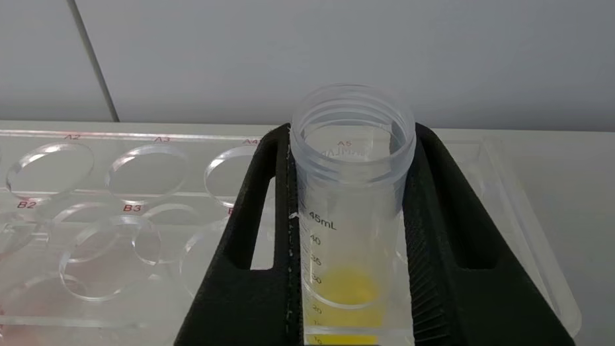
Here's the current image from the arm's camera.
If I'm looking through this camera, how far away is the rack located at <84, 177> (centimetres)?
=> Roughly 25.5cm
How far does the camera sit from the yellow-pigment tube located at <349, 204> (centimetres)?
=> Roughly 12.1cm
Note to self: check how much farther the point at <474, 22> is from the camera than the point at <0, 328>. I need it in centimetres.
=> Roughly 8.1cm
